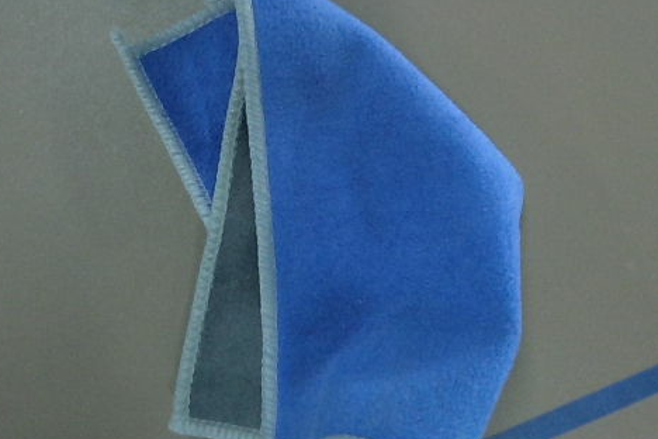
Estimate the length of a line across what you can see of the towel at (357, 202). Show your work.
True size ≈ 12.3 cm
Opposite edges: (205, 225), (519, 179)
Apparent size = √((519 - 205)² + (225 - 179)²) = 317 px
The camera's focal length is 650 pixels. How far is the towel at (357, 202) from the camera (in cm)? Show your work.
Depth = focal length · true size / apparent size = 650 · 12.3 / 317 = 25.2 cm
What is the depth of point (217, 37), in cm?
27.0
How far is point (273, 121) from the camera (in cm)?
24.8
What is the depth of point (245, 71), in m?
0.243
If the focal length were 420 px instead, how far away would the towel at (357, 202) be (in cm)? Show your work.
Depth = focal length · true size / apparent size = 420 · 12.3 / 317 = 16.3 cm
